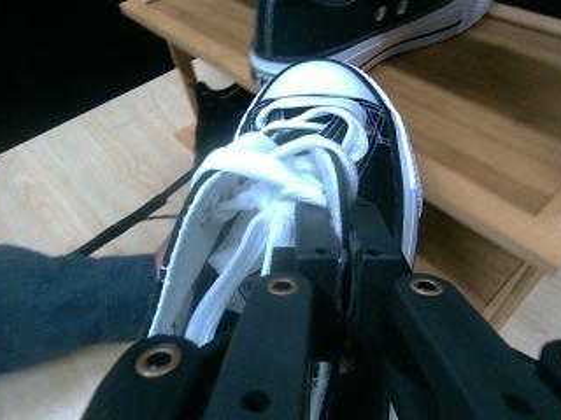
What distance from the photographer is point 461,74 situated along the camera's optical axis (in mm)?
273

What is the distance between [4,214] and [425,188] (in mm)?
526

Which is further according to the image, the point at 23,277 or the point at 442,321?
the point at 23,277

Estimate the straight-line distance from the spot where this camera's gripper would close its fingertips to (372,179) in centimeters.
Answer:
4.1

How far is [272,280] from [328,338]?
2.0cm

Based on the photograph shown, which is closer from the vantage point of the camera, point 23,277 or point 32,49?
point 23,277

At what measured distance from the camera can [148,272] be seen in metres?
0.334

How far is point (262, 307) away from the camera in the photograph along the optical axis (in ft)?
0.220

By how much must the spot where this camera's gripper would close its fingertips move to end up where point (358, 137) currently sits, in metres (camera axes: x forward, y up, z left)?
(0.032, 0.034, -0.017)

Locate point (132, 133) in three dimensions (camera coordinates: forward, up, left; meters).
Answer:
(0.583, 0.115, 0.223)

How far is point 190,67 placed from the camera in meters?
0.492

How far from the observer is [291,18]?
0.225 metres

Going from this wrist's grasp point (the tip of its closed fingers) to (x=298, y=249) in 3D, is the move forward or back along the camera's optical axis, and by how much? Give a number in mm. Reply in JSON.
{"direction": "back", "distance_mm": 30}

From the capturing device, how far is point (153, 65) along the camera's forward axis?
723mm

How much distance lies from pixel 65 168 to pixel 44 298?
30.2 cm

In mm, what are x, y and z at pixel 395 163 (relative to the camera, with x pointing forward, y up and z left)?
(140, 17, -43)

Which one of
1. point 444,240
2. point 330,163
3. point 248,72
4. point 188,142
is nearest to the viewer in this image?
point 330,163

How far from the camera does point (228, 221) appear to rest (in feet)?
0.425

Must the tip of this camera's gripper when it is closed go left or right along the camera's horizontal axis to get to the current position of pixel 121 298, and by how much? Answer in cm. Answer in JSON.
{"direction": "left", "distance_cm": 14.4}

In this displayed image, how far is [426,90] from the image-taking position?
10.45 inches

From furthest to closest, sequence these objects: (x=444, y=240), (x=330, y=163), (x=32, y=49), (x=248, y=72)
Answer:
(x=32, y=49) → (x=444, y=240) → (x=248, y=72) → (x=330, y=163)

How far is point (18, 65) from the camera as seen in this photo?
602mm

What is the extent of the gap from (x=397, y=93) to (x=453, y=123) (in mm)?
47

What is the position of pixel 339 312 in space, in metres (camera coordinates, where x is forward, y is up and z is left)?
(0.082, -0.022, -0.013)

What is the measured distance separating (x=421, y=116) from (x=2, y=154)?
0.611 m

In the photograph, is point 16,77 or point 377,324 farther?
point 16,77

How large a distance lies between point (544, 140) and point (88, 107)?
711 mm
